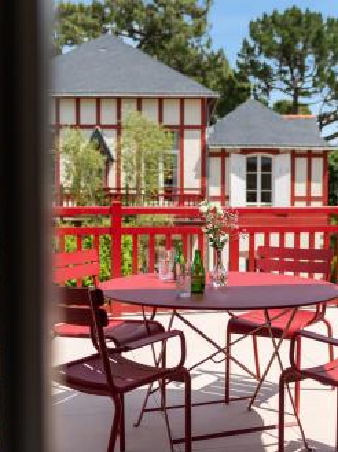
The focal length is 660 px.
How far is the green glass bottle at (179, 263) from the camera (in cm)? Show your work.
Edge pixels: (178, 241), (179, 278)
Physical size ≈ 20.0 cm
Size in the image = sqrt((179 - 178)^2 + (278 - 241)^2) = 37 px
Depth = focal length * physical size / size in the image = 660 * 20.0 / 37 = 356.8 cm
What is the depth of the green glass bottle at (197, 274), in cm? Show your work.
Edge pixels: (198, 249), (197, 294)
Physical size ≈ 22.4 cm
Size in the image = sqrt((198 - 197)^2 + (294 - 249)^2) = 45 px
Depth = focal length * physical size / size in the image = 660 * 22.4 / 45 = 328.5 cm
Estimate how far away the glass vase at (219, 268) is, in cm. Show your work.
Edge pixels: (219, 249), (218, 287)
Physical size ≈ 21.0 cm
Size in the image = sqrt((219 - 218)^2 + (287 - 249)^2) = 38 px
Depth = focal length * physical size / size in the image = 660 * 21.0 / 38 = 364.7 cm
